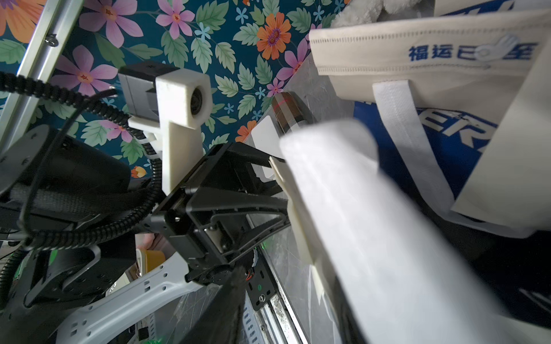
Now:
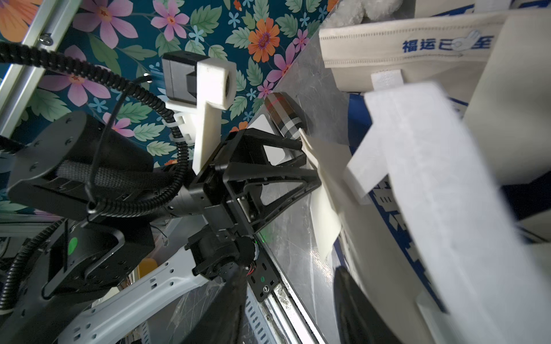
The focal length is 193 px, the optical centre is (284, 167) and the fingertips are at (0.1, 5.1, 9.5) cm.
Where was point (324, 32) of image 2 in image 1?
[315, 34]
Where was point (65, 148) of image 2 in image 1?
[20, 169]
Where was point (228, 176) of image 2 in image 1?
[192, 206]
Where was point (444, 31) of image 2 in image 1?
[465, 35]
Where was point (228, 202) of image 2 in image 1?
[196, 231]
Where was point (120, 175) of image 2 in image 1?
[75, 200]
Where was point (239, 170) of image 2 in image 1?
[206, 199]
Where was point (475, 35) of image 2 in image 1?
[510, 42]
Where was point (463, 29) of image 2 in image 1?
[491, 33]
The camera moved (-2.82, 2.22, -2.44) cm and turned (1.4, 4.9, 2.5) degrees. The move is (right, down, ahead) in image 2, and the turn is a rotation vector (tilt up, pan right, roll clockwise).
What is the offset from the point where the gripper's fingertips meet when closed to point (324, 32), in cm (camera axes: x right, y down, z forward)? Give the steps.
Same point in image 1: (315, 34)
Lens distortion: small
With the camera's turn undone = (315, 34) rotated by (-1.4, -4.9, -2.5) degrees = (292, 41)
Disparity in x = 292 − 324 = -32 px
Pixels from centre = 292 − 284 = 8 px
Depth = (focal length × move right − pixels from centre × move ahead) / disparity = (193 × (-2.82) − 8 × (-2.44)) / (-32) = (-544.26 − (-19.52)) / (-32) = -524.74 / (-32) = 16.4 cm
Right of the camera ≈ 3.4 cm
Down from the camera ≈ -10.7 cm
From the fingertips = (right, down, depth) − fingertips = (3.4, -10.7, 16.4) − (0.1, 5.1, 9.5) = (3.3, -15.8, 6.9) cm
Between the fingers? no
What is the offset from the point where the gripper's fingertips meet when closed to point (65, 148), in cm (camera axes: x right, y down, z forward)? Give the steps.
Same point in image 1: (20, 169)
Lens distortion: small
With the camera's turn undone = (20, 169) rotated by (-1.4, -4.9, -2.5) degrees = (-34, 188)
Disparity in x = -34 − 65 = -99 px
Pixels from centre = -34 − 284 = -318 px
Depth = (focal length × move right − pixels from centre × move ahead) / disparity = (193 × (-2.82) − (-318) × (-2.44)) / (-99) = (-544.26 − 775.92) / (-99) = -1320.18 / (-99) = 13.3 cm
Right of the camera ≈ -15.2 cm
Down from the camera ≈ -1.2 cm
From the fingertips = (right, down, depth) − fingertips = (-15.2, -1.2, 13.3) − (0.1, 5.1, 9.5) = (-15.3, -6.3, 3.8) cm
Between the fingers? no
